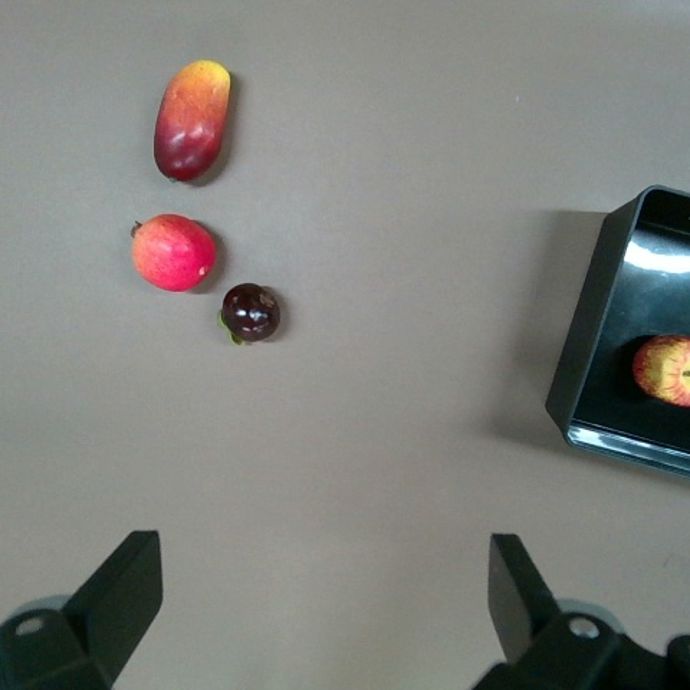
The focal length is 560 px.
Question: the move, not forward, that aims the claw at the red fruit at (174,252)? Reply in plain English.
Answer: The move is 17.1 centimetres to the left and 12.5 centimetres up.

Question: How far does the TCP still need to travel forward to reach the level of the red fruit at (174,252)? Reply in plain English.
Answer: 39.0 centimetres in the pointing direction.

